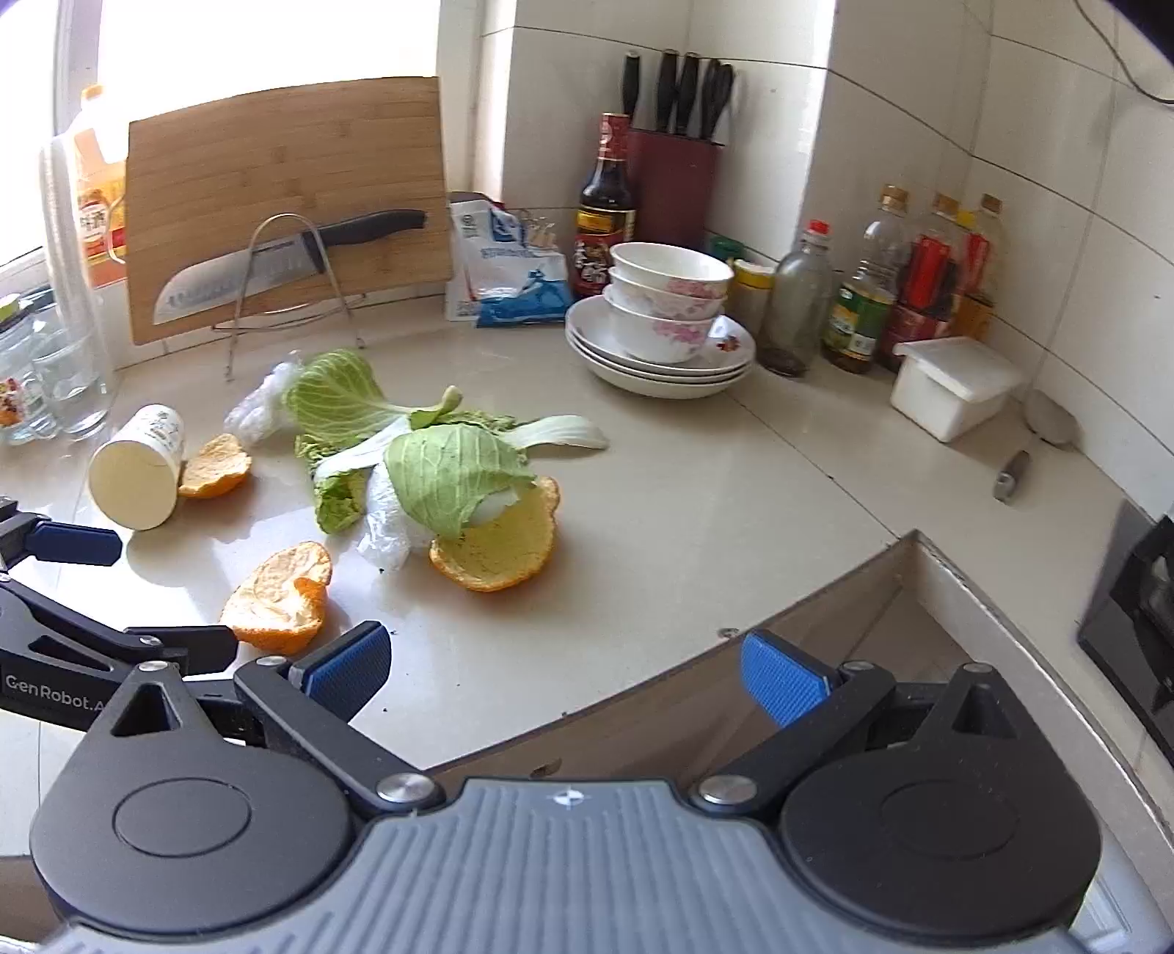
With respect to the camera, is the leaf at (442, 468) moved farther or closer when it's brought to the small labelled bottle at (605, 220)? Format: JSON
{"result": "farther"}
Does the leaf exceed the width that fits between gripper fingers opened to 3 cm? Format: JSON
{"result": true}
With respect to the small labelled bottle, does the leaf appear down or up in the frame? Format: JSON
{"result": "down"}
